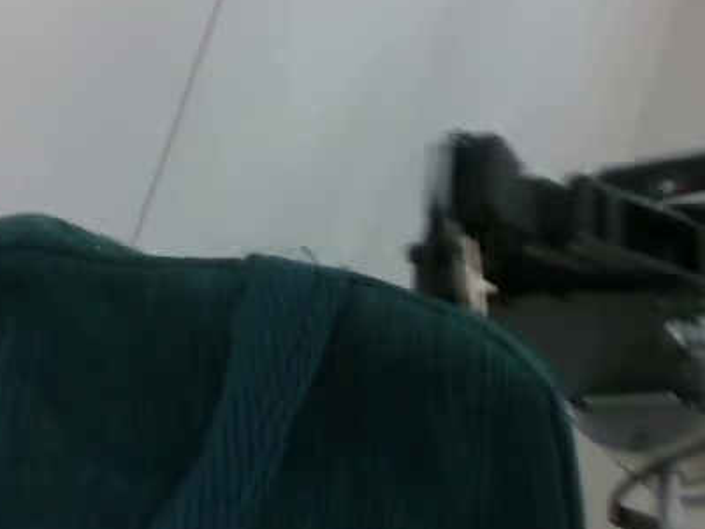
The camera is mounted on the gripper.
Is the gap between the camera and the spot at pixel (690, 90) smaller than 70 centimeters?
No

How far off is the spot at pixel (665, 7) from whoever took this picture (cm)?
Its depth is about 143.9 centimeters.

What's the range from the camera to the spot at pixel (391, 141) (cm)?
Roughly 90.1 centimeters from the viewpoint.

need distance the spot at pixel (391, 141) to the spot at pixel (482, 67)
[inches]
My estimate is 6.4 inches.

